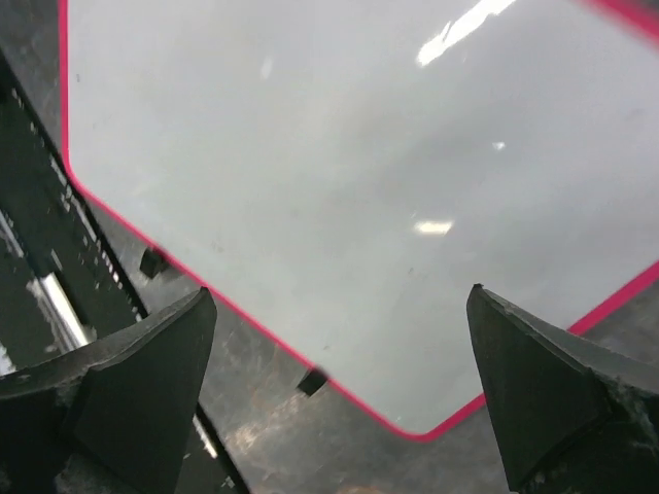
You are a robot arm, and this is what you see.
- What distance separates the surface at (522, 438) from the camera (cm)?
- The depth is 10 cm.
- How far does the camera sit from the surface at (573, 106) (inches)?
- The camera is 7 in from the surface at (573, 106).
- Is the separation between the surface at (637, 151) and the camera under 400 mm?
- Yes
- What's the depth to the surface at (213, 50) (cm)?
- Its depth is about 24 cm.
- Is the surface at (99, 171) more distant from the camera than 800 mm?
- No
